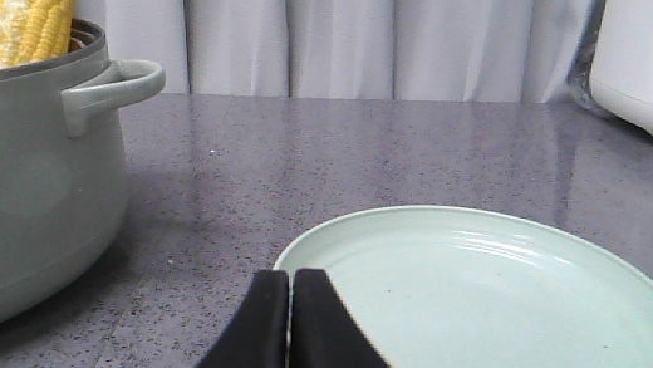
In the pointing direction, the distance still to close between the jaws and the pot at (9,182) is 163 mm.
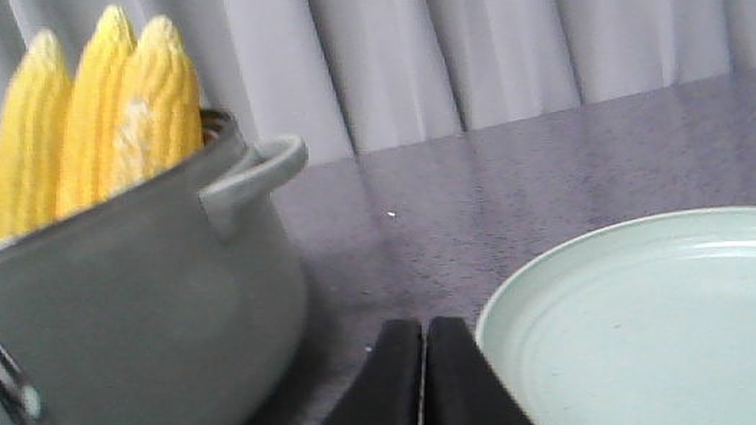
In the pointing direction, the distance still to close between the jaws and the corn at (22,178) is 287 mm.
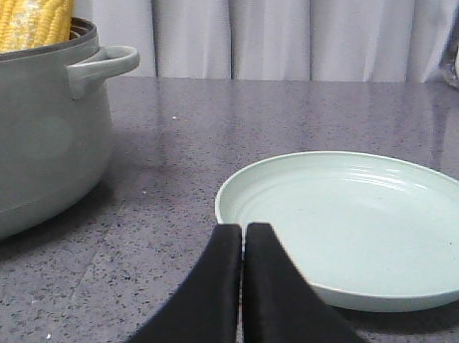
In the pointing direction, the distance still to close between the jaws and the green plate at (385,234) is 209 mm.
